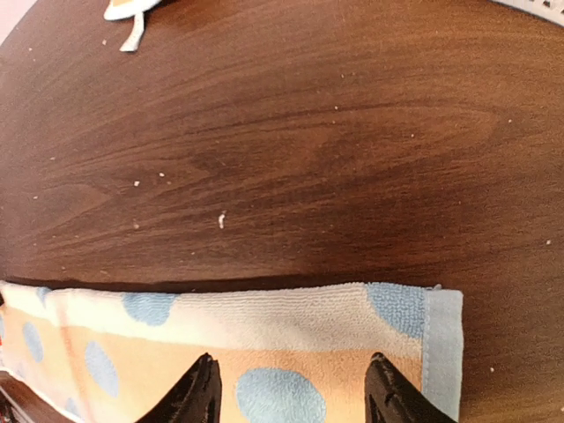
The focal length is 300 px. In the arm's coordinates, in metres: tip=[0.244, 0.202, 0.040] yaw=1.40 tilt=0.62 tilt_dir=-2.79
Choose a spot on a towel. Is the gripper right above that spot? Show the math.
Towel: at (100, 354)
Going straight down, the gripper lands at: (311, 347)
Error right in the picture: about -0.145 m
Error up in the picture: about -0.033 m
Picture right, in the arm's axes = (cos(yaw), sin(yaw)) = (cos(1.40), sin(1.40)) = (0.170, 0.985)
Picture up, in the arm's axes = (-sin(yaw), cos(yaw)) = (-0.985, 0.170)
Move = error right * picture right + error up * picture up = -0.145 * (0.170, 0.985) + (-0.033) * (-0.985, 0.170) = (0.008, -0.148) m
Target = tip + move = (0.244, 0.202) + (0.008, -0.148) = (0.252, 0.054) m
Length of the move = sqrt(0.008^2 + (-0.148)^2) = 0.148 m
Lined up (within 0.02 m)? 0.148 >= 0.02, so no
